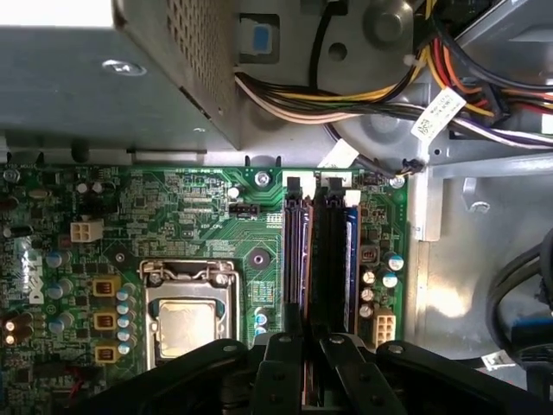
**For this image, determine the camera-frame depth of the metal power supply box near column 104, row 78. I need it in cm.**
About 5.8 cm.

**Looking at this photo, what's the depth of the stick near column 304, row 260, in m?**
Somewhere near 0.166 m.

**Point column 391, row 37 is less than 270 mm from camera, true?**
yep

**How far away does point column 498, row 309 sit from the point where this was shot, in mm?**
About 207 mm from the camera.

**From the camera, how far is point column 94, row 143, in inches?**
About 6.5 in.

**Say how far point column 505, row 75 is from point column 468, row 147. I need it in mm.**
approx 38 mm

